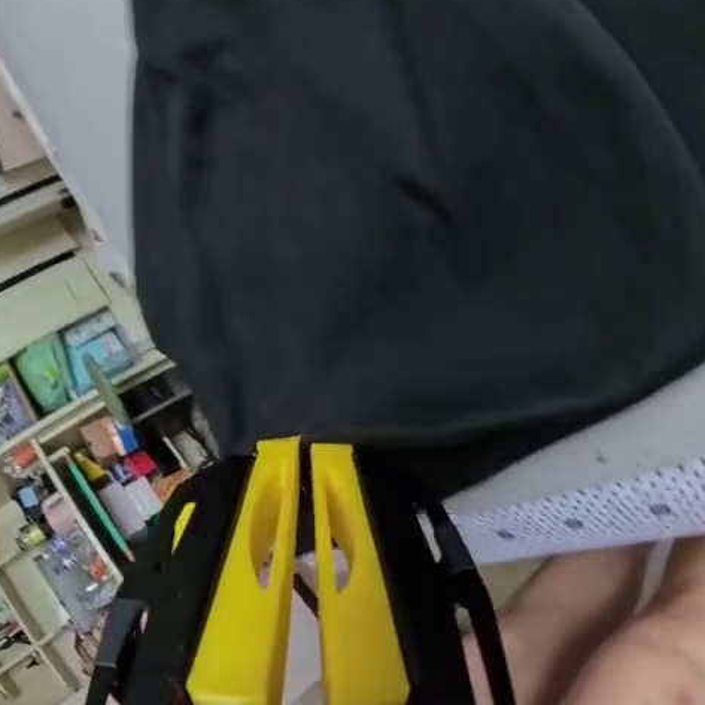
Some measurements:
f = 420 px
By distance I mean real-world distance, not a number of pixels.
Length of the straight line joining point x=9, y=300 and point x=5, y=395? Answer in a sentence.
Taking depth into account, point x=9, y=300 and point x=5, y=395 are 0.64 metres apart.
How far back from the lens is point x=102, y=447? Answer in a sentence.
From where the picture was taken, point x=102, y=447 is about 2.10 metres away.
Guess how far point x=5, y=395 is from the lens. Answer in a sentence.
From where the picture was taken, point x=5, y=395 is about 1.95 metres away.
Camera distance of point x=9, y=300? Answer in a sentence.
By my estimate, point x=9, y=300 is 2.16 metres from the camera.
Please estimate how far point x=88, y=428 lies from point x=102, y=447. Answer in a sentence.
Between point x=88, y=428 and point x=102, y=447, the distance is 0.14 metres.
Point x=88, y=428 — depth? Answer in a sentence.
Relative to the camera, point x=88, y=428 sits at a depth of 2.10 metres.
